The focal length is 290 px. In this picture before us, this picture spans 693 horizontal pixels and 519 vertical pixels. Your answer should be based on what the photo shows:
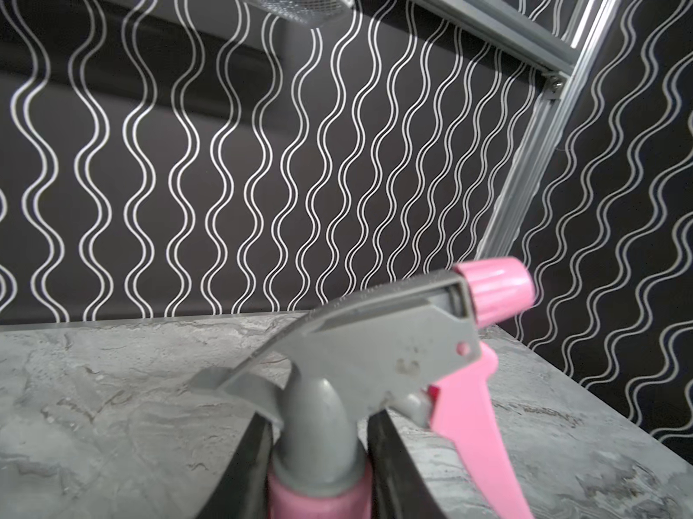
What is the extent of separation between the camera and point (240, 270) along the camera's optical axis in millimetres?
392

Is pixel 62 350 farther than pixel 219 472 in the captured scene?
Yes

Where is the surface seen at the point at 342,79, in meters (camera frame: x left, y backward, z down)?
(0.007, -0.352, -0.205)

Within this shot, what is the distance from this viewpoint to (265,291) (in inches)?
16.53

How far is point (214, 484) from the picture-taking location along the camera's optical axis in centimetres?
19.5

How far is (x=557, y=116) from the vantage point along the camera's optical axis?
48.1 centimetres

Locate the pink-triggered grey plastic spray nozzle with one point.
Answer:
[370,355]

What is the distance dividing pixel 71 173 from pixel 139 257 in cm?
10.1

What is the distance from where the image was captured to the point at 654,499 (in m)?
0.292

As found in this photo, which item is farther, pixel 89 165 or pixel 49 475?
pixel 89 165

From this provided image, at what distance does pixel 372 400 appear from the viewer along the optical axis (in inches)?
2.93

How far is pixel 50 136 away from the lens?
253 millimetres

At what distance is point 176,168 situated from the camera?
12.30 inches

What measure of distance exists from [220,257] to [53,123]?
0.202 m

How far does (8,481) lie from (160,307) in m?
0.204

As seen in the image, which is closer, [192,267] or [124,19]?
[124,19]

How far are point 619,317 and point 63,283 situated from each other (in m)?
0.685

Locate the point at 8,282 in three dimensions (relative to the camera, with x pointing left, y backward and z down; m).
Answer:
(0.348, -0.270, 0.022)
